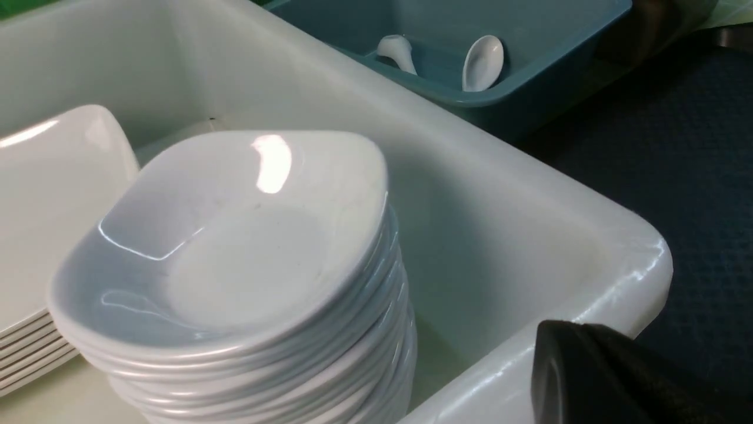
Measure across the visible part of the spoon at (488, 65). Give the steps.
Real size ≈ 4.0 cm
Edges: (465, 60), (501, 68)
Size in pixels = √((501 − 465)² + (68 − 60)²) = 37 px
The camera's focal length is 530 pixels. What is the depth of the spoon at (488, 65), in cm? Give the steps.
Depth = focal length × real size / size in pixels = 530 × 4.0 / 37 = 57.3 cm
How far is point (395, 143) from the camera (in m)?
0.284
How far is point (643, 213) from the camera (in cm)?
39.3
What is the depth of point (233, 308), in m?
0.199
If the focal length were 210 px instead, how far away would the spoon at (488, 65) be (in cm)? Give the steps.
Depth = focal length × real size / size in pixels = 210 × 4.0 / 37 = 22.7 cm
